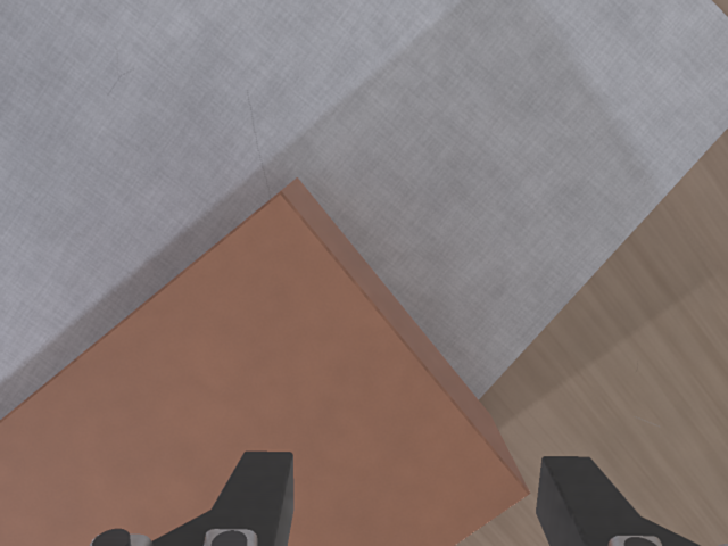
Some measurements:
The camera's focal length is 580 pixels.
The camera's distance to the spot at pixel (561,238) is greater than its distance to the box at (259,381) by 2.1 inches.
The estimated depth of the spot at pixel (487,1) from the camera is 8.6 inches.
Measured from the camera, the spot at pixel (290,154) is 9.1 inches away.
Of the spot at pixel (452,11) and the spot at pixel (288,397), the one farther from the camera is the spot at pixel (452,11).
